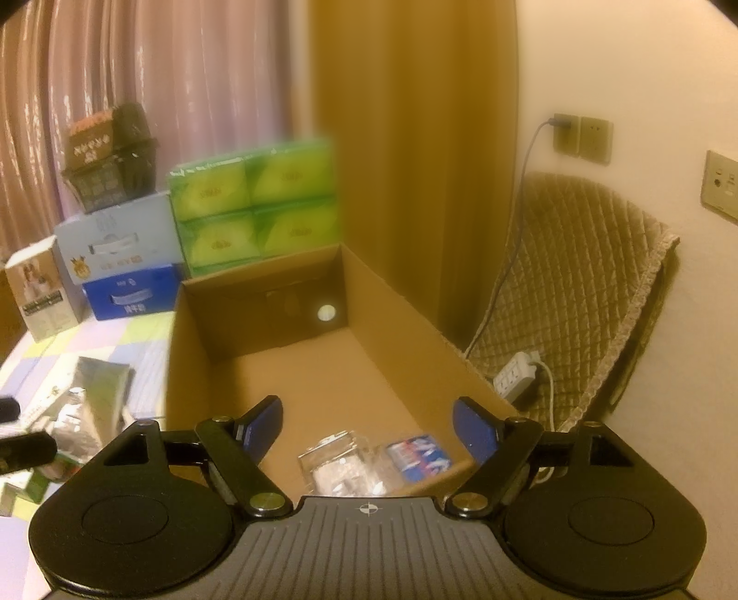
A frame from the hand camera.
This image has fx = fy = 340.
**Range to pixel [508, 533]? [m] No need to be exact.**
0.05 m

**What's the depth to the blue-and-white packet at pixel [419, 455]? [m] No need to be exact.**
0.27 m

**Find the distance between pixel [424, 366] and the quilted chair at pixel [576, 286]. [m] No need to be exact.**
0.45 m

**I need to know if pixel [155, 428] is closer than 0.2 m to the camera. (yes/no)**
Yes

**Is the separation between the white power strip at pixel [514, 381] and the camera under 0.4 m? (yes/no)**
No

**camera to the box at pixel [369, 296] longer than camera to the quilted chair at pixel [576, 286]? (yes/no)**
No

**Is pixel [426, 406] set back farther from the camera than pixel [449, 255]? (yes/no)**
No

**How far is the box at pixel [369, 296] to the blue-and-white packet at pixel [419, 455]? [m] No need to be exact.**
0.18 m

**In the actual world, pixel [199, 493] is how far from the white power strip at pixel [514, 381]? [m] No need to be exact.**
0.71 m

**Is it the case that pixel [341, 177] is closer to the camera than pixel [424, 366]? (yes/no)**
No

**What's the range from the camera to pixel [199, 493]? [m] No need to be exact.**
0.05 m

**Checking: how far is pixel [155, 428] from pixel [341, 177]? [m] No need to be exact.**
0.70 m

